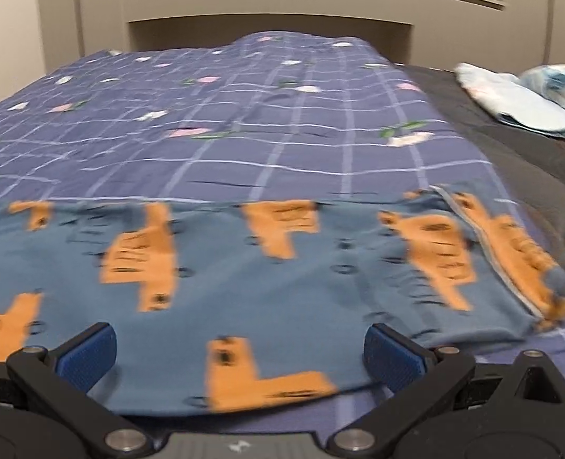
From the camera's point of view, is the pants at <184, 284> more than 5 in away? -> Yes.
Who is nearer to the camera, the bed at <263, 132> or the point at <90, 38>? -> The bed at <263, 132>.
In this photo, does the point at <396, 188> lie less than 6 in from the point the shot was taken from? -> No.
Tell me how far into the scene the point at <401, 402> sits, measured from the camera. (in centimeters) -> About 6.7 cm.
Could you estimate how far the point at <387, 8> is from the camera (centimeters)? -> About 152.8 cm.
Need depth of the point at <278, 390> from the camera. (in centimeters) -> About 14.3 cm.
